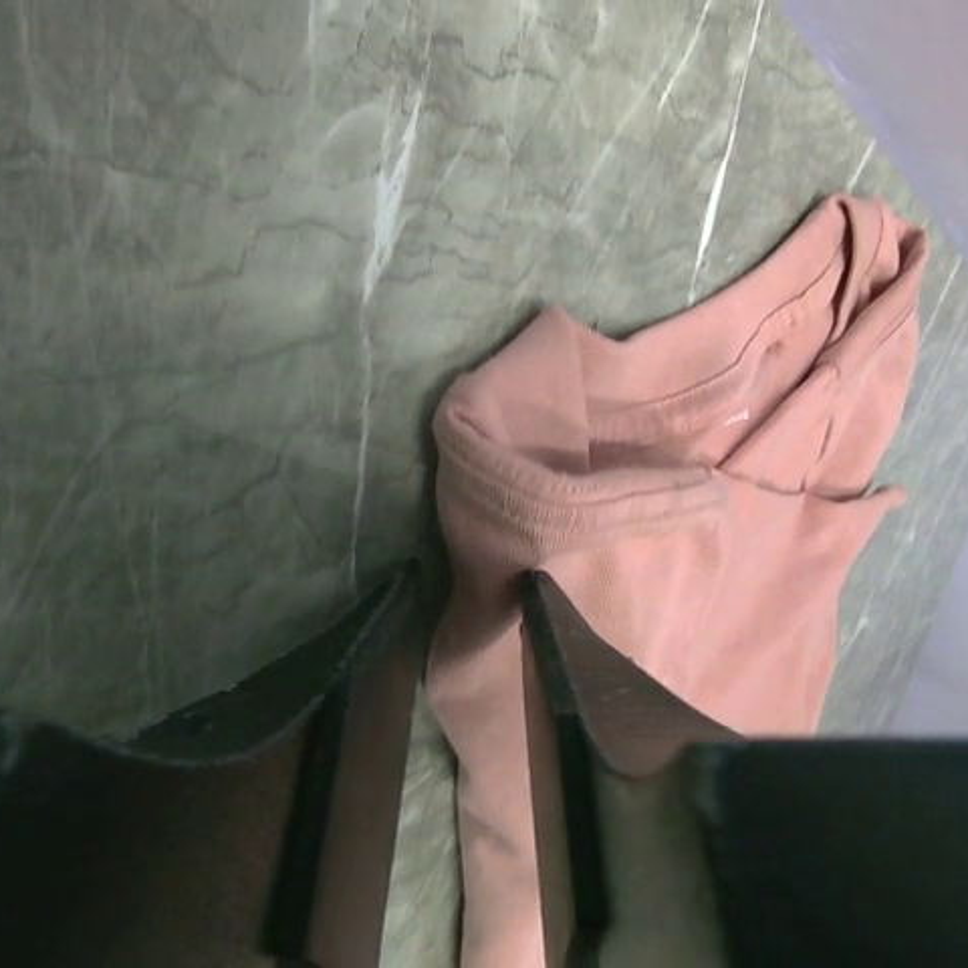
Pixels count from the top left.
In the left-right direction, the pink fabric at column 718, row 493 is displaced from the claw by 6cm to the right.
The along-axis distance from the fingertips to the pink fabric works out to 4cm.
